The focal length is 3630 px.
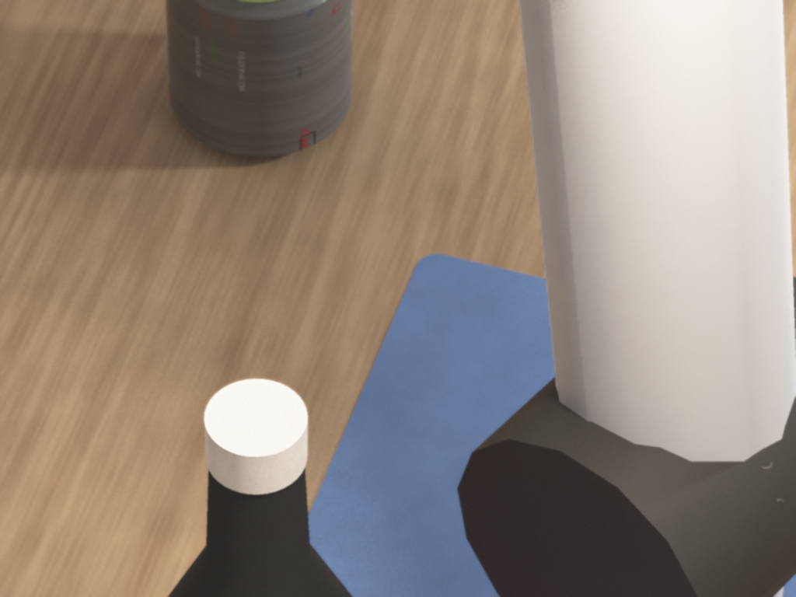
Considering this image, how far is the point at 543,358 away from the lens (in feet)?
4.863

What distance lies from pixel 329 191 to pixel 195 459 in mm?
159

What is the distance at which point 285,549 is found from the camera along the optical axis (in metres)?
1.083

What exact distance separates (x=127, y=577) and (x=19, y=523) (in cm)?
5.1

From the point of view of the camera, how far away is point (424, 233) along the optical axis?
153.0 cm

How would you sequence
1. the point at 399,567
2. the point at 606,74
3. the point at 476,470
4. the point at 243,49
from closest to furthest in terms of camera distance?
the point at 606,74 < the point at 476,470 < the point at 399,567 < the point at 243,49

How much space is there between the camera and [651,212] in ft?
3.491

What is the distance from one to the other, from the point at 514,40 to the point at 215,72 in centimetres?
15.9

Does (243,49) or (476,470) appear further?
(243,49)

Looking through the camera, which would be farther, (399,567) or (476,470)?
(399,567)

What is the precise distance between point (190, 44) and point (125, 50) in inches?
3.58

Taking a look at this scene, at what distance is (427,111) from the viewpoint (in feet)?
5.186

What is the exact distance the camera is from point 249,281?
4.951ft

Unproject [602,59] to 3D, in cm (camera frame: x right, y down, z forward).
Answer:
(5.8, -6.8, 102.9)

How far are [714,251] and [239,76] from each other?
18.71 inches

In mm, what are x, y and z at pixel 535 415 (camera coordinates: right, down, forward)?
(44, 37, 1147)

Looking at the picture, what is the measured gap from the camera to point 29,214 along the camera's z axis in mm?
1533

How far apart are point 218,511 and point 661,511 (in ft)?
0.463

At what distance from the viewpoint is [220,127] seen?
1543 millimetres

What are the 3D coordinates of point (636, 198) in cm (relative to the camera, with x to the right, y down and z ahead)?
(7.0, -2.9, 106.1)

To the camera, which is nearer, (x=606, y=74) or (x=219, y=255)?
(x=606, y=74)

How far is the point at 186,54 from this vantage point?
1.526 meters

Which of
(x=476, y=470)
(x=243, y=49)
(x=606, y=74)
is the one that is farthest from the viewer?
(x=243, y=49)
